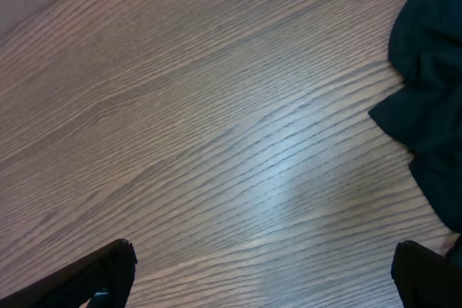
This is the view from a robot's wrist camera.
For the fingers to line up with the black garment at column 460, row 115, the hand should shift 17 centimeters right.
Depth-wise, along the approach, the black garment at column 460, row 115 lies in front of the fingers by 17 centimeters.
